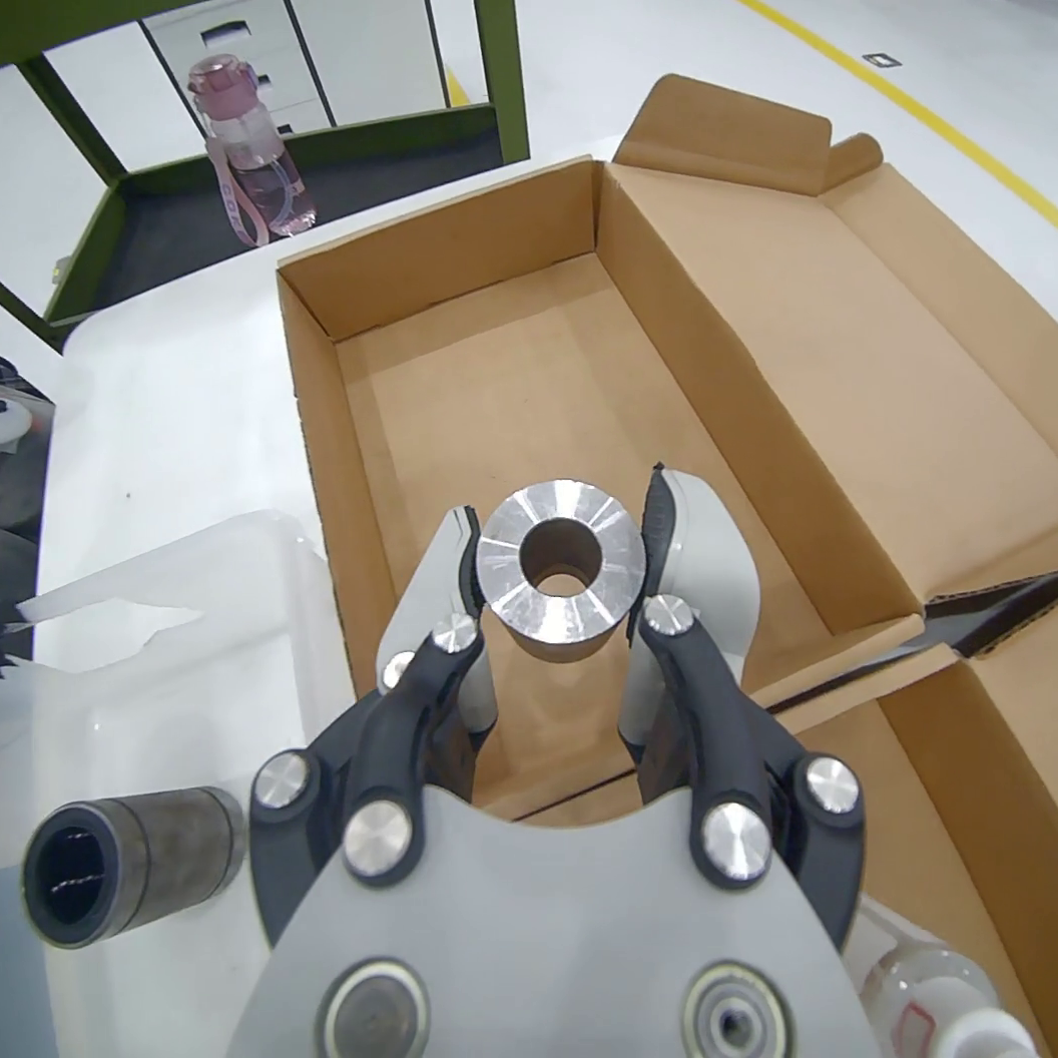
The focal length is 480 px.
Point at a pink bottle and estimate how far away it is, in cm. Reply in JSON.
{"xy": [272, 196], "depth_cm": 64.6}
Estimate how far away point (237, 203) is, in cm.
62.9
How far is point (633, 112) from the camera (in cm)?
146.6
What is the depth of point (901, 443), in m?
0.220
